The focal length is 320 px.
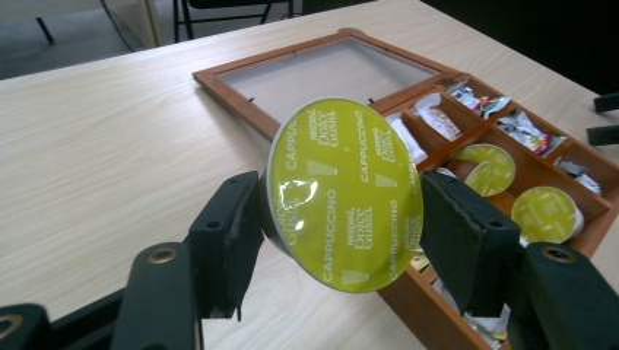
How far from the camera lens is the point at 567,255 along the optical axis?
2.46 inches

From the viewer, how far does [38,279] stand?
0.701 feet

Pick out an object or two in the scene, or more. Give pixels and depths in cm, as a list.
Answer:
- yellow-green cappuccino capsule (343, 193): 9.1 cm

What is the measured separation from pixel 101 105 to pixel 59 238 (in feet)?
0.502

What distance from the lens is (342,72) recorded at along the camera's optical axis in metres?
0.422

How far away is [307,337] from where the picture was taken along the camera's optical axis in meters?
0.216

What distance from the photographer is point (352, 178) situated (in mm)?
93

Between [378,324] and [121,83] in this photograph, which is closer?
[378,324]

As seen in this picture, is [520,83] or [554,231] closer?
[554,231]

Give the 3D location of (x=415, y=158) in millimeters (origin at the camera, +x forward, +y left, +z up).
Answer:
(293, -97, 16)

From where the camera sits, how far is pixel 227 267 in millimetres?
70

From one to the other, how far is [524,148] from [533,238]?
0.281ft

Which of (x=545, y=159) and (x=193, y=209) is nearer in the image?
(x=193, y=209)

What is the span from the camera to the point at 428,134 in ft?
0.973

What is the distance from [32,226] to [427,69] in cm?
42.1

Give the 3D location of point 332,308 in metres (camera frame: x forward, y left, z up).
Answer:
(0.231, -0.016, -0.097)

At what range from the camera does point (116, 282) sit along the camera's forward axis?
0.722 ft

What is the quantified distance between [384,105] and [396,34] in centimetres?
28.5
